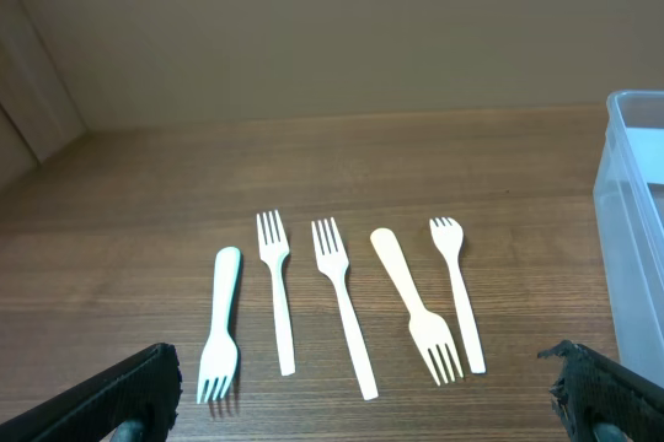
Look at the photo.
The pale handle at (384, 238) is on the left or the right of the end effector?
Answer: right
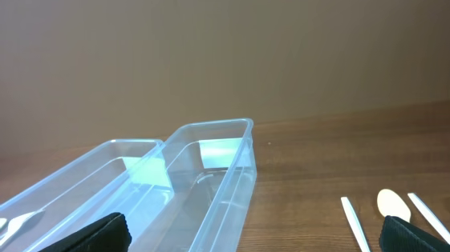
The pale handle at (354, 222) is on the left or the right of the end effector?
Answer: right
